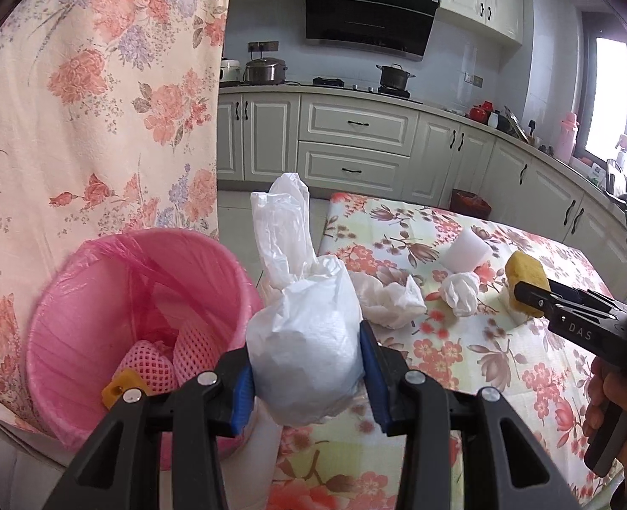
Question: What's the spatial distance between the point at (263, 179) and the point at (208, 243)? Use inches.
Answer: My estimate is 64.6 inches.

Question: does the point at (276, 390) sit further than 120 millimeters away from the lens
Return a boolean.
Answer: false

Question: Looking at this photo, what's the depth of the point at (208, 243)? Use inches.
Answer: The camera is 9.7 inches from the point at (208, 243).

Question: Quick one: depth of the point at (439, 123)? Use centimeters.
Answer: I'd say 137.0 centimeters.

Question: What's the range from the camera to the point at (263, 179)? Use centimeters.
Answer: Maybe 178.2 centimeters.

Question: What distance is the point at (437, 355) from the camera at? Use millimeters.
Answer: 243 millimeters from the camera.

